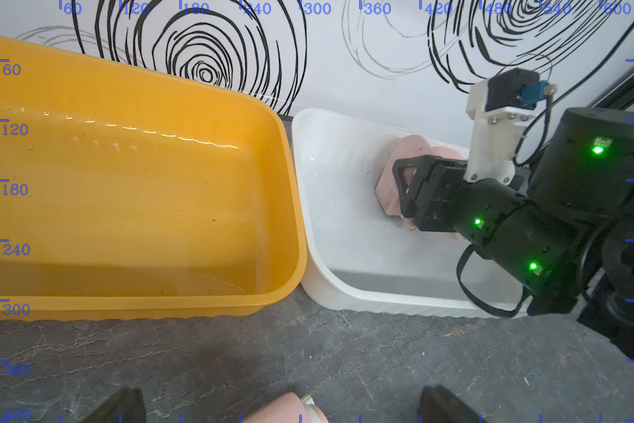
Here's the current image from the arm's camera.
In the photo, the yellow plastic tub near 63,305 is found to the left of the gripper.
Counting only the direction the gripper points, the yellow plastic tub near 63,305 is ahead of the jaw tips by 8 centimetres.
